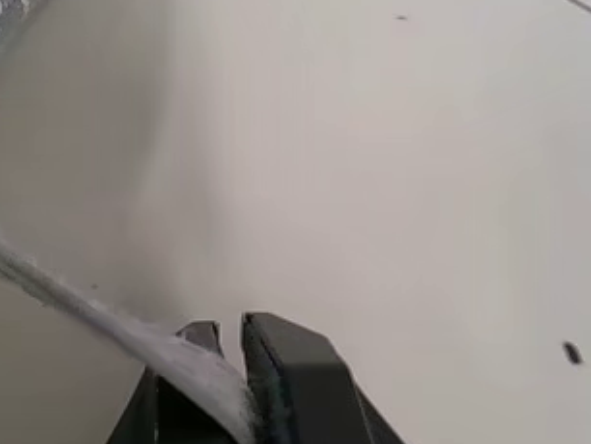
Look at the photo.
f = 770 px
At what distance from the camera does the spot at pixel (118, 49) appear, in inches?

6

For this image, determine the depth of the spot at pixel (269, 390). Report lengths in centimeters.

7

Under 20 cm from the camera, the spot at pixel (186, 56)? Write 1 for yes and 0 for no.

1

